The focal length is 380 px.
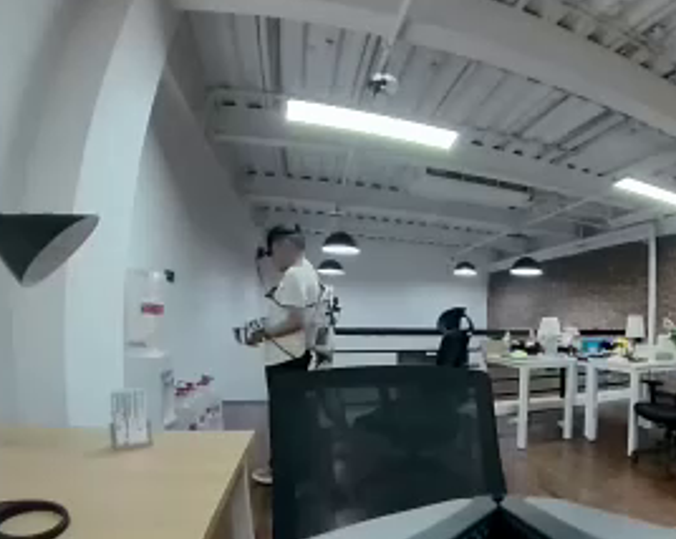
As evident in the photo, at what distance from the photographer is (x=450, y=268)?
531.9 cm

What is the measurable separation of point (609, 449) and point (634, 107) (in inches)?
107.73

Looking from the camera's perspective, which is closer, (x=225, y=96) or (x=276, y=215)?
(x=225, y=96)

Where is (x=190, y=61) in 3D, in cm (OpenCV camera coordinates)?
(-113.8, -148.1, 277.3)

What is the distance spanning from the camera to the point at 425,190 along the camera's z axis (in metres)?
4.516

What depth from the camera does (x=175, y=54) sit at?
248.4 cm

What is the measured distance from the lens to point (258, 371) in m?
4.966

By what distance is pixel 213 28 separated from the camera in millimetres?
2610

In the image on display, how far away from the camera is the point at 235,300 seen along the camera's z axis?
5181 mm

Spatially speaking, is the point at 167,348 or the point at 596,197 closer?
the point at 167,348

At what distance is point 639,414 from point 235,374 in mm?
4498

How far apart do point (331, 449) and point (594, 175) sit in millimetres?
4897

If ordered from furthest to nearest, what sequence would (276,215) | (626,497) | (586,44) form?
(276,215) > (586,44) > (626,497)

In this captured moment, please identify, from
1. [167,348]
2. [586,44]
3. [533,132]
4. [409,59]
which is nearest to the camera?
[586,44]

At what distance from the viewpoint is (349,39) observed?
102.95 inches

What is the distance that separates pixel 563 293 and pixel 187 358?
4680 mm

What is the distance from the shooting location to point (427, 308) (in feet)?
17.042

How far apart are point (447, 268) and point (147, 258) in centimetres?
383.7

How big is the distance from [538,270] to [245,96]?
3.896m

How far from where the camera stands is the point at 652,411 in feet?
6.259

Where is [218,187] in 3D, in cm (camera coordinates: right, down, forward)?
(-128.9, -86.4, 428.9)

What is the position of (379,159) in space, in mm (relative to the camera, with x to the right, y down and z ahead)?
(433, -1265, 4420)
